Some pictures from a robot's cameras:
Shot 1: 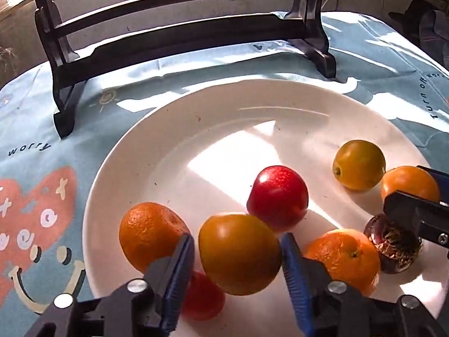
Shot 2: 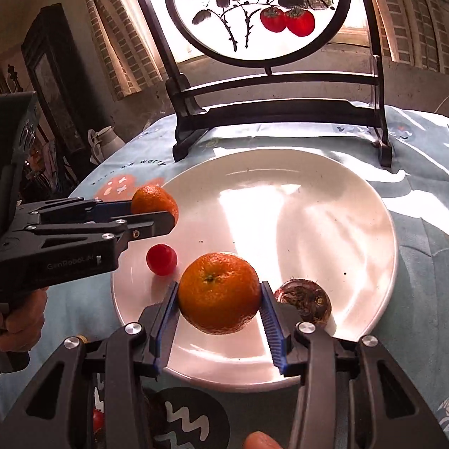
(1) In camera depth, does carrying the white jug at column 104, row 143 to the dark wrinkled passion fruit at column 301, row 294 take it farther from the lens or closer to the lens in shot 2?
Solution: Closer.
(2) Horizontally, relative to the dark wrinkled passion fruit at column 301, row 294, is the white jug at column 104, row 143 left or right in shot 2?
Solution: Left.
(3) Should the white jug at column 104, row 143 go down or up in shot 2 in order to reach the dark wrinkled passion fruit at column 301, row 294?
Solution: Down.
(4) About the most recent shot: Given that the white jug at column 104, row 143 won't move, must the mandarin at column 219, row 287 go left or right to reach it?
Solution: Left.
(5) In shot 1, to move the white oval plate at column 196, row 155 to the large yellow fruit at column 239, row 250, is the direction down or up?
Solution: Down.
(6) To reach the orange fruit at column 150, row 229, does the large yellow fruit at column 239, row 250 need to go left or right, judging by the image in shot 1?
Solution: Left.
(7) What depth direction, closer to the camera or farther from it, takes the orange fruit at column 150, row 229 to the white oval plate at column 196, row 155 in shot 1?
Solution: Farther.
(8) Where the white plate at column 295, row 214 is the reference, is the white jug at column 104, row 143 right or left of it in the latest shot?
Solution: Left.
